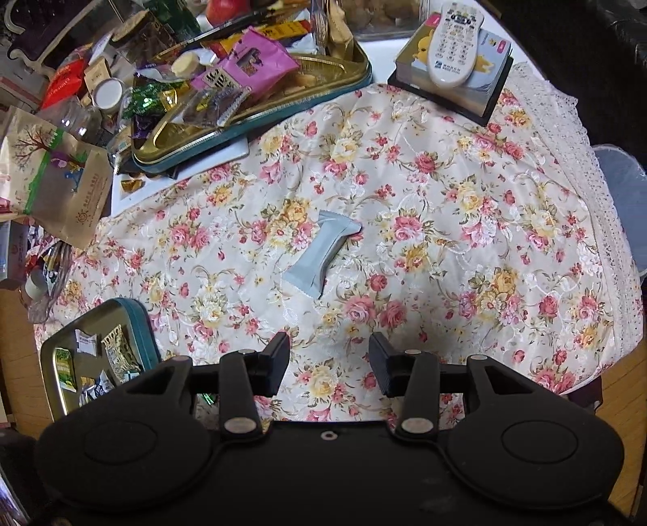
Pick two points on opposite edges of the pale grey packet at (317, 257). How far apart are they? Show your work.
True span ≈ 7.8 cm
Edges: (299, 288), (343, 215)
Apparent span = √((343 - 299)² + (288 - 215)²) = 85 px
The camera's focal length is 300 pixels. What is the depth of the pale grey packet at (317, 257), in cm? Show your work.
Depth = focal length × true span / apparent span = 300 × 7.8 / 85 = 27.5 cm
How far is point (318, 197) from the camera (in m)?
0.29
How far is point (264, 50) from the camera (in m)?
0.26
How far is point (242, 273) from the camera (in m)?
0.30
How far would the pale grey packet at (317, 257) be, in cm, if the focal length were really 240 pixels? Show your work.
Depth = focal length × true span / apparent span = 240 × 7.8 / 85 = 22.0 cm
